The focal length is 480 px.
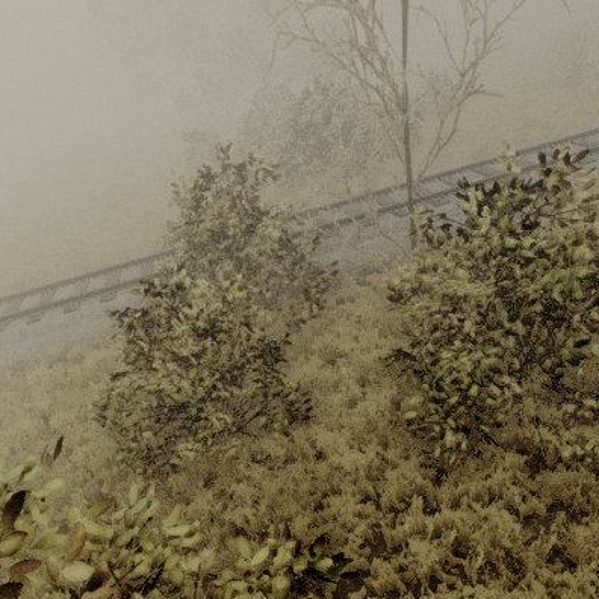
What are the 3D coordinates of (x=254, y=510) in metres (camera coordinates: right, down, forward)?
(-0.58, 2.73, 5.90)

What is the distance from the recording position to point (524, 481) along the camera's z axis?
19.5 ft

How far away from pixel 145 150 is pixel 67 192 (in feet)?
31.9

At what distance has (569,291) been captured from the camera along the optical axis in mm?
4856

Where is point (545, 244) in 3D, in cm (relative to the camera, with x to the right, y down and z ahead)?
(242, -51, 499)

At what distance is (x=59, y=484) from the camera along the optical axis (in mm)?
2773

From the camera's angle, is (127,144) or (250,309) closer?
(250,309)

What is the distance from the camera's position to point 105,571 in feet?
6.72

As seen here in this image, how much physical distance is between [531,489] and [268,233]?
235 inches

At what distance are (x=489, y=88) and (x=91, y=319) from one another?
939 inches

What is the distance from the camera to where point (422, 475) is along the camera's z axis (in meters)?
6.27

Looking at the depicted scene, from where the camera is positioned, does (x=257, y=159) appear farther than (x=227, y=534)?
Yes

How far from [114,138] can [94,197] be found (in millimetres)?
23622

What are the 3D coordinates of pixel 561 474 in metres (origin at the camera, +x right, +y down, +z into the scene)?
(3.19, 2.14, 5.74)

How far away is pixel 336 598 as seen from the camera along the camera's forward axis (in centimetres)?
518

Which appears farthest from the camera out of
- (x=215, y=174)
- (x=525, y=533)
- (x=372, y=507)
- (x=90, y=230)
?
(x=90, y=230)

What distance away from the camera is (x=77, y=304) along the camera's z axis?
12.7m

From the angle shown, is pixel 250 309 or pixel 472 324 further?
pixel 250 309

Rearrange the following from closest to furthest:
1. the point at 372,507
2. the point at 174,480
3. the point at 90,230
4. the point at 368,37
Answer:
the point at 372,507, the point at 174,480, the point at 368,37, the point at 90,230
